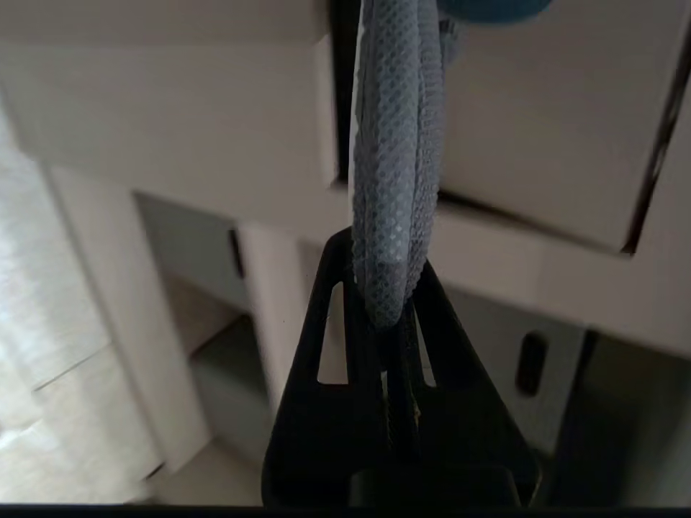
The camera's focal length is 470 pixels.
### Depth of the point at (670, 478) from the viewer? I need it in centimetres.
It's about 34.2 centimetres away.

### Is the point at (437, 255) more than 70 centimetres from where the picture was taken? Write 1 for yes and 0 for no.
0

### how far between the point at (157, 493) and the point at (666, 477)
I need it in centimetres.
The distance is about 99.0 centimetres.

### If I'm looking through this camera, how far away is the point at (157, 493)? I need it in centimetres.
It's about 99.9 centimetres away.

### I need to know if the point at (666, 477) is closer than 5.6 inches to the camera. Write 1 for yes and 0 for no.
0

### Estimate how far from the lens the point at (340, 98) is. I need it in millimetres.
Estimated at 307 millimetres.

